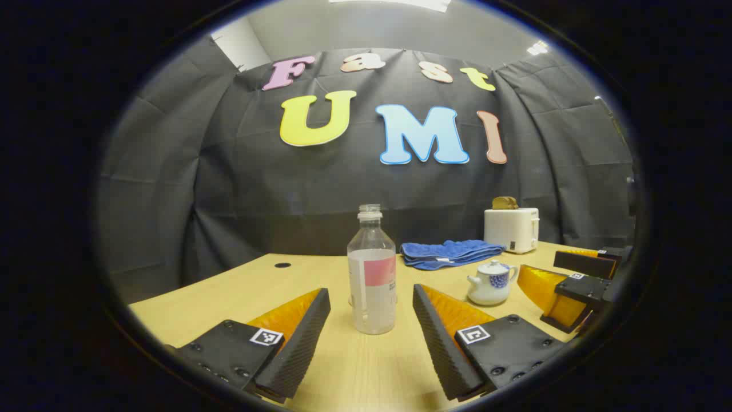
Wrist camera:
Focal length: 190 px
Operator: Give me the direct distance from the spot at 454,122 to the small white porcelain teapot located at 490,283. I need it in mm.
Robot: Roughly 761 mm in a straight line.
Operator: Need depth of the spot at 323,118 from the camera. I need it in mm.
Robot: I'd estimate 664 mm.
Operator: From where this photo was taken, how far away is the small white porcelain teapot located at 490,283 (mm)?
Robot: I'd estimate 232 mm.
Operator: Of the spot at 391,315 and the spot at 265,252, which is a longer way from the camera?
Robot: The farther one is the spot at 265,252.
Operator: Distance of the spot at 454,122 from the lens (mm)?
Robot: The depth is 676 mm.
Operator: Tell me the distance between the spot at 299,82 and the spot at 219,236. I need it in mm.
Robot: Around 934 mm, point to point.
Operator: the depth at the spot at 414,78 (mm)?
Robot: I'd say 680 mm.
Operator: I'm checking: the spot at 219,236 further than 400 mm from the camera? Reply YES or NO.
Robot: YES.
